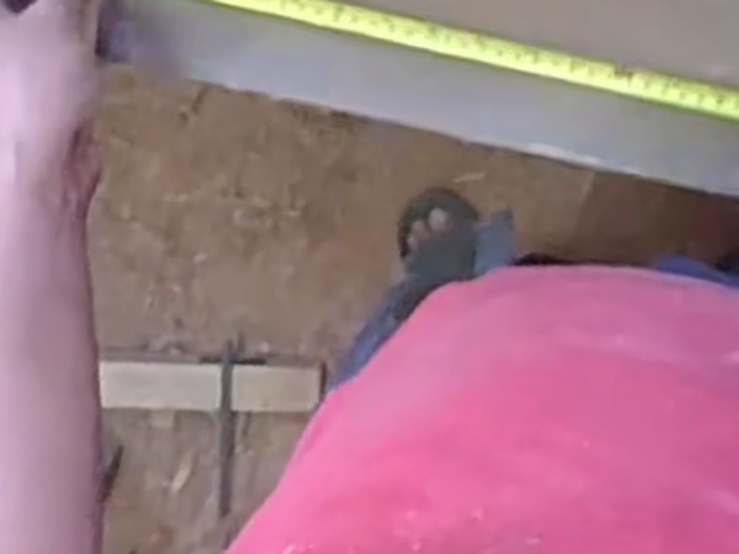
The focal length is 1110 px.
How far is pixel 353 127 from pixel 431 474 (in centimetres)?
112.5

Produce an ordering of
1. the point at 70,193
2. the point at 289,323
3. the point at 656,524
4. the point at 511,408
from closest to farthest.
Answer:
1. the point at 656,524
2. the point at 511,408
3. the point at 70,193
4. the point at 289,323

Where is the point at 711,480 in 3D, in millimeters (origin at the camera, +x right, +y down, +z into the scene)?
(88, 53, 281)

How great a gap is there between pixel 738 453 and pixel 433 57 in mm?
352

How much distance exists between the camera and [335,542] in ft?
0.93

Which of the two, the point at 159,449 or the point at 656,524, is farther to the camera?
the point at 159,449

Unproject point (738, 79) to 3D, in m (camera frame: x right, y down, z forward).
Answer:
(0.198, -0.107, 0.575)

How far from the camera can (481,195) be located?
1.37 meters

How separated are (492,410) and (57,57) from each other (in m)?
0.34

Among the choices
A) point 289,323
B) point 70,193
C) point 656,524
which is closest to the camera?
point 656,524

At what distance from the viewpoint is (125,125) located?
4.628ft

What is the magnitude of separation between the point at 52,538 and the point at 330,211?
0.98m

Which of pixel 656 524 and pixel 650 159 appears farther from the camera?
pixel 650 159

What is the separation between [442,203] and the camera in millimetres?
1376

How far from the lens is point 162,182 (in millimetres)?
1434

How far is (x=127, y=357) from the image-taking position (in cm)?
148.1

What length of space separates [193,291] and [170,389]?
13.8cm

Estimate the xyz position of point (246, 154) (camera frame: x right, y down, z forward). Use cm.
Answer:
(-14.8, -15.3, 140.7)

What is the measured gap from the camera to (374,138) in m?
1.39

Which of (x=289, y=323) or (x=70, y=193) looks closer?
(x=70, y=193)

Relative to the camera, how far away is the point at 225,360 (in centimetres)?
144.2

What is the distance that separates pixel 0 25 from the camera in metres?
0.57

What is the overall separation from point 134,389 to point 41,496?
1.04m
